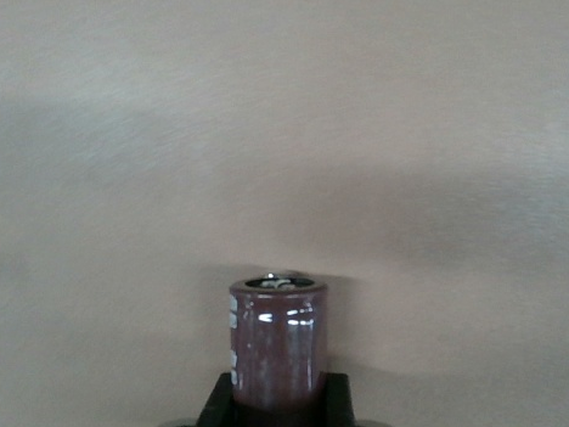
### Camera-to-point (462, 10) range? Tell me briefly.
That's 5.8 inches.

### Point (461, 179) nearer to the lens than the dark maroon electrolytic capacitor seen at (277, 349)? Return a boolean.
false

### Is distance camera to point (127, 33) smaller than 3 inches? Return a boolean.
false

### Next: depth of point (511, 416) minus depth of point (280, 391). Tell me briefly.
Depth difference is 1.2 inches.

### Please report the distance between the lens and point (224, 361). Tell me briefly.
The depth is 6.5 inches.

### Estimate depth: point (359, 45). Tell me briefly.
It's about 5.9 inches away.

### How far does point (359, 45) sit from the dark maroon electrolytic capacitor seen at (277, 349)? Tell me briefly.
That's roughly 3.8 inches.

